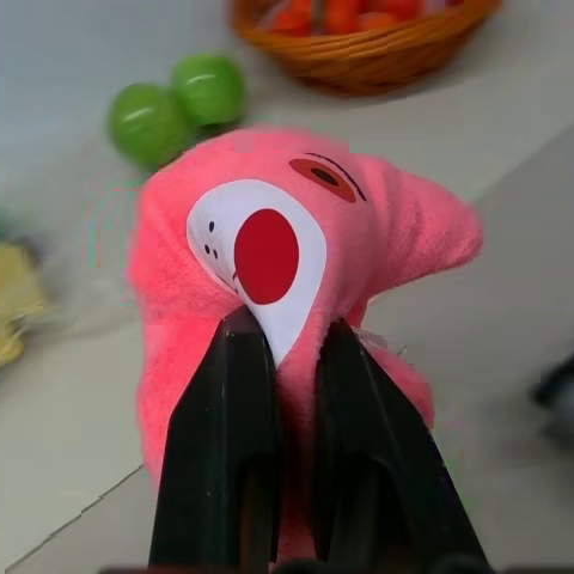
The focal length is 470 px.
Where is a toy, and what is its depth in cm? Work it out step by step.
Pixel: (147, 124)
Edges: (114, 141), (180, 108)
Span in pixels = √((180 − 114)² + (141 − 108)²) = 74 px
Actual span ≈ 6.7 cm
Depth = focal length × actual span / span in pixels = 470 × 6.7 / 74 = 42.6 cm
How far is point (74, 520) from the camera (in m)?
0.262
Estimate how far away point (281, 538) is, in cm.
7.1
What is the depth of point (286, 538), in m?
0.071
